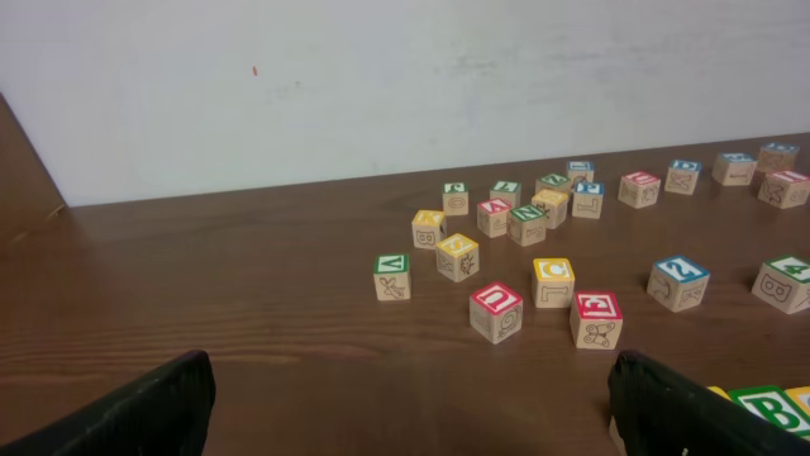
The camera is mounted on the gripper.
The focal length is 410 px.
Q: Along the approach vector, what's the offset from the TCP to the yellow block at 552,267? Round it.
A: about 22 cm
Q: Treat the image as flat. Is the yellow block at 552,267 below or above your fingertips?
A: above
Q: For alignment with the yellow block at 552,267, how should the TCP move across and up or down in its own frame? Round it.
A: right 12 cm / down 11 cm
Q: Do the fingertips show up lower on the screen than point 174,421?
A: no
